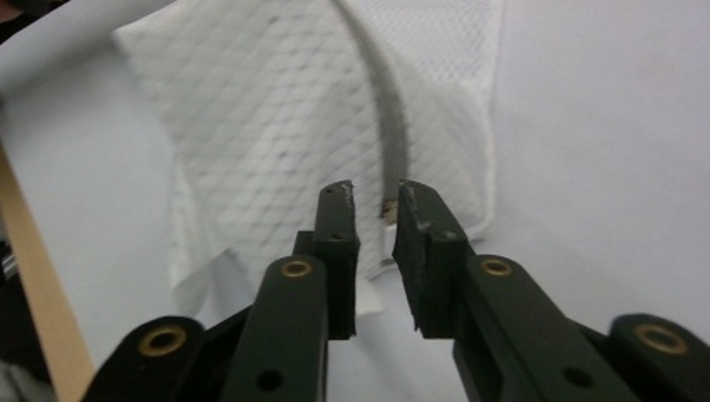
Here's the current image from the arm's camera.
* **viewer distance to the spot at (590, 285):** 0.158 m
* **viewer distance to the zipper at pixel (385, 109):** 0.131 m
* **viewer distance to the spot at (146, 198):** 0.243 m
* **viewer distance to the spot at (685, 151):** 0.176 m
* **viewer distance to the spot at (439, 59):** 0.240 m
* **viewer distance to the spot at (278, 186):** 0.133 m
